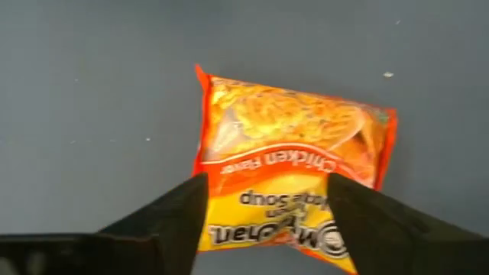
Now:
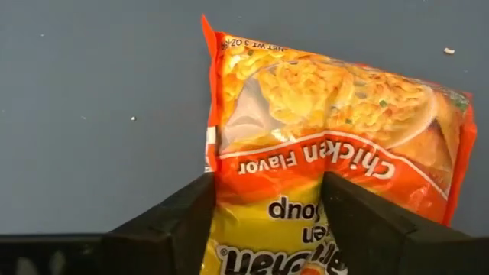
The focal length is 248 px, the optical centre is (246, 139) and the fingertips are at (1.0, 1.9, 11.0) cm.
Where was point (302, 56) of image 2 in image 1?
[265, 90]
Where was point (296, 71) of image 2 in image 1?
[260, 102]
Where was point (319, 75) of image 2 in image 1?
[276, 104]
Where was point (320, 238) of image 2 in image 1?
[282, 214]
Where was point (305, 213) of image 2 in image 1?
[268, 200]
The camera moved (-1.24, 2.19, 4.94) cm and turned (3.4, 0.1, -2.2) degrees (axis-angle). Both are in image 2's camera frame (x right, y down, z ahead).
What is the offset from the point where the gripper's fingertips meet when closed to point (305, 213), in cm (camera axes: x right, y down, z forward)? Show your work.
In image 1: (268, 200)
Lens distortion: small
Without the rotation = (268, 200) rotated by (-3.4, -0.1, 2.2) degrees = (265, 217)
Shift in x = 265 - 305 = -40 px
Pixels from centre = 265 - 246 = 19 px
Depth = (focal length * move right - pixels from centre * move ahead) / shift = (248 * (-1.24) - 19 * 4.94) / (-40) = (-307.52 - 93.86) / (-40) = -401.38 / (-40) = 10.0 cm
Right of the camera = (x - centre x) * depth / focal length = (305 - 246) * 10.0 / 248 = 2.4 cm
Down from the camera = (y - centre y) * depth / focal length = (213 - 139) * 10.0 / 248 = 3.0 cm
Offset = (right, down, depth) - fingertips = (2.4, 3.0, 10.0) - (1.0, 1.9, 11.0) = (1.4, 1.1, -1.0) cm
If I closed now, would that point be between the fingertips? yes
